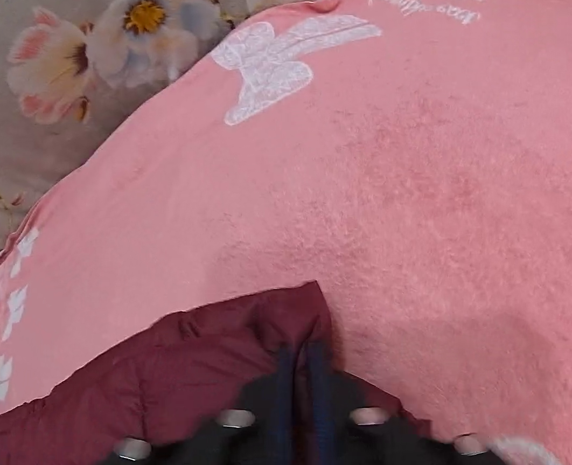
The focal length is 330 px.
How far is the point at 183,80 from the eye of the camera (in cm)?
49.4

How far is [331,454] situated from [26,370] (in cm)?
47.1

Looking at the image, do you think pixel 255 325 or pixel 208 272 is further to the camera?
pixel 208 272

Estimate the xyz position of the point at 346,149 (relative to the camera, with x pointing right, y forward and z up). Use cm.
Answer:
(4.2, 22.8, 5.9)

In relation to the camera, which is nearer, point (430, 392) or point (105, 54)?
point (430, 392)

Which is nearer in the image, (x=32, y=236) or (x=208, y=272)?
(x=208, y=272)

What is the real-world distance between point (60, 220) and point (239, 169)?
0.441 m

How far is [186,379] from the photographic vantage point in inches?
5.66

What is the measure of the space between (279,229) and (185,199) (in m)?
0.130

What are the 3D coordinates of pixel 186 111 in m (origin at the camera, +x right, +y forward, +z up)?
(-0.143, 0.444, 0.176)

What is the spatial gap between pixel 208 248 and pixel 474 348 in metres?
0.187

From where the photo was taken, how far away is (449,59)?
0.237 meters

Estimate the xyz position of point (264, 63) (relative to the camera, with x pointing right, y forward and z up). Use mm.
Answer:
(-30, 407, 228)

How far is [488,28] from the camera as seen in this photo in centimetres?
24.3

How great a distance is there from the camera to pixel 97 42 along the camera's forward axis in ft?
1.337

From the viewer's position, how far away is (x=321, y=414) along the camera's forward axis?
78 mm

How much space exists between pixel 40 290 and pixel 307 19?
601mm

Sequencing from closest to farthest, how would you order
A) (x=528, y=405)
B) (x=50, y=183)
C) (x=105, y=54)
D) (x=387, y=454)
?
(x=387, y=454), (x=528, y=405), (x=105, y=54), (x=50, y=183)

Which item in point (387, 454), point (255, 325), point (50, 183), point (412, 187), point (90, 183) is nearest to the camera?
point (387, 454)

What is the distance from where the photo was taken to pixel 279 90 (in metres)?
0.337

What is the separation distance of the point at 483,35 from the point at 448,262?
0.255 m

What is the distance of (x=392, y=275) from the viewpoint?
155mm

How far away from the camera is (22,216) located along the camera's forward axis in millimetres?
576
